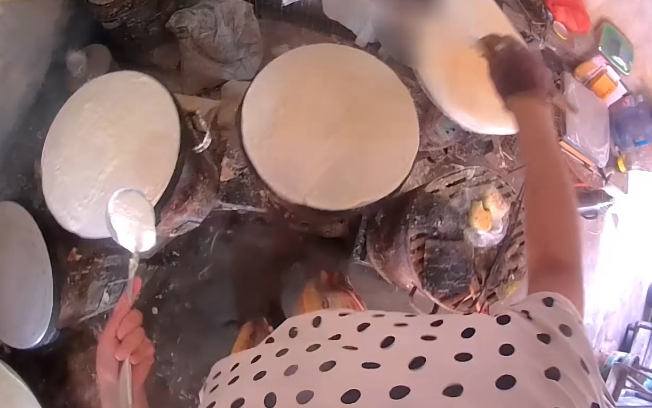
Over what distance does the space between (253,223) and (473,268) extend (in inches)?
40.35

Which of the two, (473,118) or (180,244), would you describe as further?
(180,244)

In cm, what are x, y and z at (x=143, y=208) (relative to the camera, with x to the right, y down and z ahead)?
(-27.5, 0.3, 43.9)

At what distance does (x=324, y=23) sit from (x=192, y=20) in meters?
0.68

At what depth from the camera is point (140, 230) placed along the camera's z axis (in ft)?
1.44

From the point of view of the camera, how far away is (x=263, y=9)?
1.51m

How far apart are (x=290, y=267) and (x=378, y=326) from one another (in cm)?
112.9

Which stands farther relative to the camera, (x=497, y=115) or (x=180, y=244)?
(x=180, y=244)

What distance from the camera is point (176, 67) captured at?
1467 millimetres

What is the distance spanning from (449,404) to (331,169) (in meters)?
0.52

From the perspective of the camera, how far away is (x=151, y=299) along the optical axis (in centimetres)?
141.4

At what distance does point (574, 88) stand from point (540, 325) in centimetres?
127.2

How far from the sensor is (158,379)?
53.08 inches

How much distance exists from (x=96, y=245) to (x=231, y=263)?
0.71 metres

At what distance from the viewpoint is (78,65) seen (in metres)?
1.05

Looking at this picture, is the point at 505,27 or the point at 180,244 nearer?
the point at 505,27

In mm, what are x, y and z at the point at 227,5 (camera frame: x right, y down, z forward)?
(-431, -921, 1253)

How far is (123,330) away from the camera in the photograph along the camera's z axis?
0.33m

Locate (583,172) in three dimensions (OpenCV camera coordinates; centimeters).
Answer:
(111.2, -16.1, 108.1)

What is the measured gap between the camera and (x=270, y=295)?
144.6 centimetres

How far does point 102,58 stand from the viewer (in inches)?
45.10
